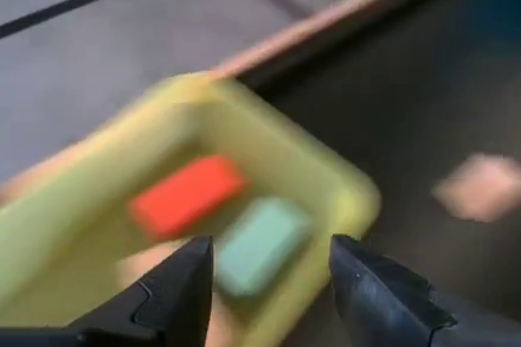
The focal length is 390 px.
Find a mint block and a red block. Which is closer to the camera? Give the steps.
Mint block: at (262, 246), depth: about 20.6 cm
Red block: at (188, 194), depth: about 22.9 cm
Comparison: 20.6 < 22.9
Answer: mint block
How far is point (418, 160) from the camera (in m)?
0.28
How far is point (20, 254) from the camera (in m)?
0.20
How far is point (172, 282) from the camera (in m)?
0.07
